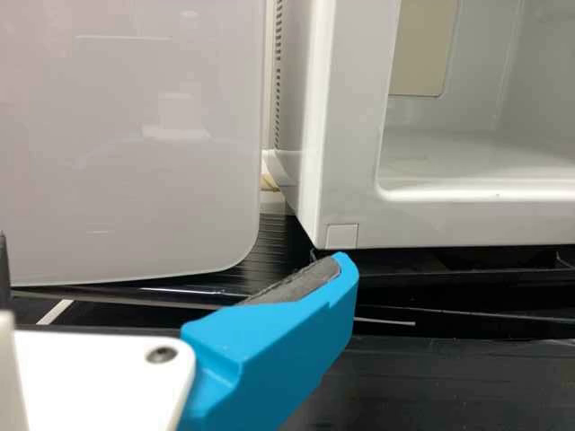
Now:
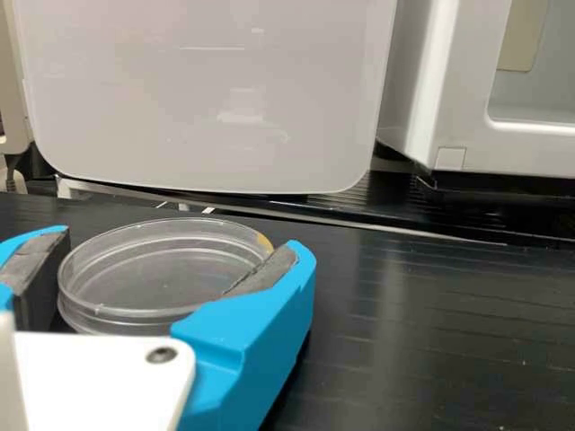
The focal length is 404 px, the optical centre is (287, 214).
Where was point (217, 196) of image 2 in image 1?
[72, 287]
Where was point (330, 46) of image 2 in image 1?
[185, 109]
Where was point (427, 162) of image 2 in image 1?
[316, 241]
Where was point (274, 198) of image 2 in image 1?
[146, 284]
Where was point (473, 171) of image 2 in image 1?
[369, 247]
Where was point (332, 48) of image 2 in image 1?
[189, 111]
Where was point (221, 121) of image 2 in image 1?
[59, 203]
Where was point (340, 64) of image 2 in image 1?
[201, 130]
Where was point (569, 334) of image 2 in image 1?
out of view
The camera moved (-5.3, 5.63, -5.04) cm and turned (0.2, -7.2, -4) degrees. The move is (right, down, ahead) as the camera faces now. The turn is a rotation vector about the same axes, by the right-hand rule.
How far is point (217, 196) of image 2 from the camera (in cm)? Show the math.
Same point in image 1: (72, 287)
Lens distortion: small
With the camera's turn undone = (72, 287) rotated by (-0.2, 7.2, 4) degrees = (129, 272)
Disparity in x = 129 − 217 = -88 px
Pixels from centre = 129 − 287 = -158 px
Depth = (focal length × move right − pixels from centre × move ahead) ÷ disparity = (404 × (-5.3) − (-158) × (-5.04)) ÷ (-88) = (-2141.2 − 796.32) ÷ (-88) = -2937.52 ÷ (-88) = 33.4 cm
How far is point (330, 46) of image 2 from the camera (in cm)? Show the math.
Same point in image 1: (185, 109)
Lens distortion: small
With the camera's turn undone = (185, 109) rotated by (-0.2, 7.2, 4) degrees = (245, 108)
Disparity in x = 245 − 330 = -85 px
Pixels from centre = 245 − 287 = -42 px
Depth = (focal length × move right − pixels from centre × move ahead) ÷ disparity = (404 × (-5.3) − (-42) × (-5.04)) ÷ (-85) = (-2141.2 − 211.68) ÷ (-85) = -2352.88 ÷ (-85) = 27.7 cm
